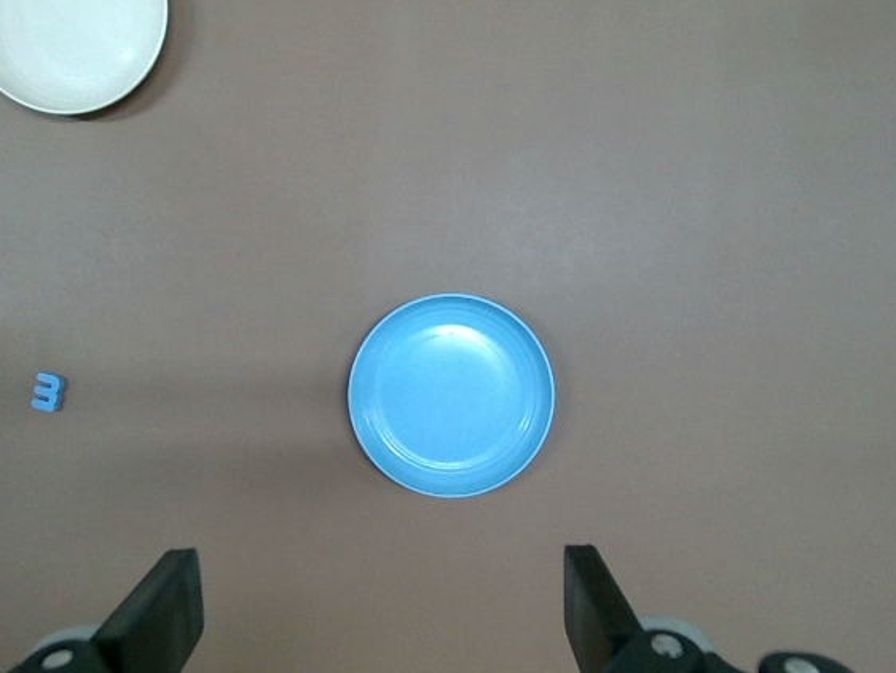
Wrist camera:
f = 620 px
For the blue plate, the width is 196 millimetres.
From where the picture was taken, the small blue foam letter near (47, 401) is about 611 millimetres away.
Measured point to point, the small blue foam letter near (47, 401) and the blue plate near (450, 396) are 402 millimetres apart.
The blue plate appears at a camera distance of 606 millimetres.
